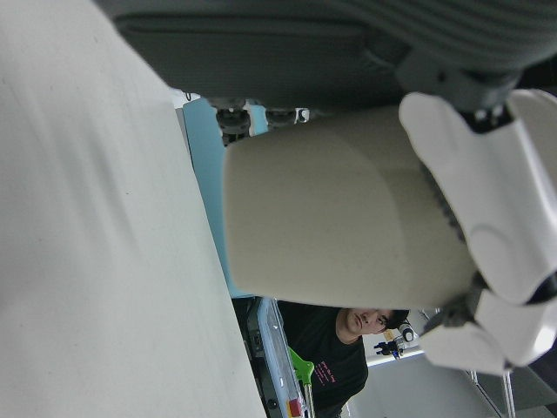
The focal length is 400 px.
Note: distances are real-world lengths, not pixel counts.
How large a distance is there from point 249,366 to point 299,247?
1.641 ft

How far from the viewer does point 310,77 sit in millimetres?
88

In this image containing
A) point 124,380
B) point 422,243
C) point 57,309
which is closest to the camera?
point 422,243

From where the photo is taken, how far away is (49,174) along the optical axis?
0.22 metres

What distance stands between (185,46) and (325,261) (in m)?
0.06

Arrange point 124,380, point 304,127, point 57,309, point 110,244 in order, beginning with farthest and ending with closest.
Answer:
point 110,244 → point 124,380 → point 57,309 → point 304,127

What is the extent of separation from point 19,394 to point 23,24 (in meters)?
0.20

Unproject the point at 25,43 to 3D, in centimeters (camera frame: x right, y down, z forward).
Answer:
(-14.3, -9.2, 22.5)

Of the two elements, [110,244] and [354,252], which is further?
[110,244]

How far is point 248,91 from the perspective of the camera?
0.10 m

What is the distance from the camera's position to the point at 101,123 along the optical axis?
296 millimetres

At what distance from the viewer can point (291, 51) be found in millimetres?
79

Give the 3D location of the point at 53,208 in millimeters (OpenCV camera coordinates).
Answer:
(-121, 1, 215)

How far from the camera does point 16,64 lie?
0.702 ft

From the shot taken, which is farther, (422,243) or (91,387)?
(91,387)

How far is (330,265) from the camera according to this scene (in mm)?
107

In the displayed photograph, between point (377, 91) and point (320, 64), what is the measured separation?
0.02 metres

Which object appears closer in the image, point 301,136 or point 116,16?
point 116,16

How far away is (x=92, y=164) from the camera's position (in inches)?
10.55

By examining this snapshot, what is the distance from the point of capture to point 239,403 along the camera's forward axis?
469 mm

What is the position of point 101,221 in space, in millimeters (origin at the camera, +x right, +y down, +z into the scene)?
(-116, 9, 261)

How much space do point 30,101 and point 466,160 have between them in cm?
22.8

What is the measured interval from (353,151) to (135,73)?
350mm
